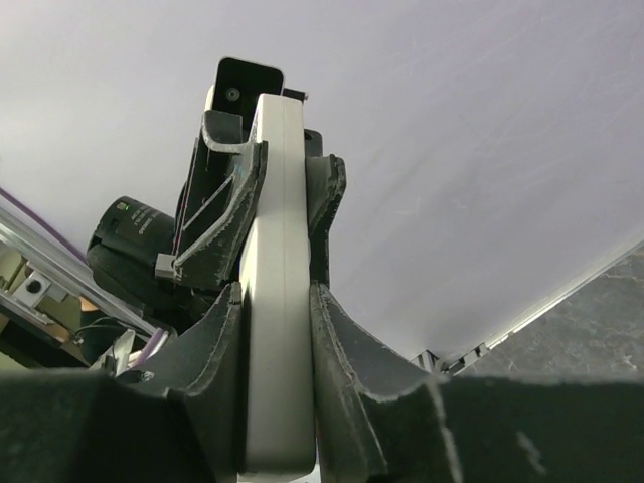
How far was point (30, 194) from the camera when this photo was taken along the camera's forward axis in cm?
65.4

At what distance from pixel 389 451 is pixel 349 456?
1.4cm

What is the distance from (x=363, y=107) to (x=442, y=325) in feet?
1.23

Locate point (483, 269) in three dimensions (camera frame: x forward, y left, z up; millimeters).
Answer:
(675, -240, -42)

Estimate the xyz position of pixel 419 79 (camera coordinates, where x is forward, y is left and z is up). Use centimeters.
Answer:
(55.8, -12.0, 20.3)

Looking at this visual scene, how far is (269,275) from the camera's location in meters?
0.14

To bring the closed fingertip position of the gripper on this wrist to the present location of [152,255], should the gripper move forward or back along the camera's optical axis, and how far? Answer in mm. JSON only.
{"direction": "forward", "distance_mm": 124}

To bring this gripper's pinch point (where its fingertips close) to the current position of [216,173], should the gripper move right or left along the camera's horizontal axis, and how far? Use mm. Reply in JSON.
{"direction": "left", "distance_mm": 38}

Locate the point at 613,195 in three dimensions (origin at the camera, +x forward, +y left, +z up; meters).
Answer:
(0.614, -0.387, 0.061)

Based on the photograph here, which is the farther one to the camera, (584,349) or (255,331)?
(584,349)

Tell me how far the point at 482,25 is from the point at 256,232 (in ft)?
1.65

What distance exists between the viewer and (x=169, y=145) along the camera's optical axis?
607 millimetres

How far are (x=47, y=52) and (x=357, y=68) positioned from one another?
41.7cm

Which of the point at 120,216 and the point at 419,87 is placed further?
the point at 419,87

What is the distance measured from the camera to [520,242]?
651mm

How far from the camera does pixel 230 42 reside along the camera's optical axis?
1.780 ft

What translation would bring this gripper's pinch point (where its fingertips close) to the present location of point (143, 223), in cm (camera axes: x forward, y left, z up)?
(13.3, 10.5, 2.9)

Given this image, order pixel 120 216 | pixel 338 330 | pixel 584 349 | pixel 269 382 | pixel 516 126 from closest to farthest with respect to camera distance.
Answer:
pixel 338 330
pixel 269 382
pixel 120 216
pixel 584 349
pixel 516 126

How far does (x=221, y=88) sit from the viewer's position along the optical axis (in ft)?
0.86

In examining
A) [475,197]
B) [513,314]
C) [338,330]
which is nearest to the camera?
[338,330]

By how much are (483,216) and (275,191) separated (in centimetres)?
53.9

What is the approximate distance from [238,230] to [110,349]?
2.399ft

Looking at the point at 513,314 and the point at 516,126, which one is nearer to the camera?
the point at 516,126

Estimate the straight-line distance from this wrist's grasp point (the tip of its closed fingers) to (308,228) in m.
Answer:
0.03

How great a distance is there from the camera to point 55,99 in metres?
0.58

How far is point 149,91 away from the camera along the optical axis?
572 millimetres

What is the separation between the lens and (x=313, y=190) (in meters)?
0.16
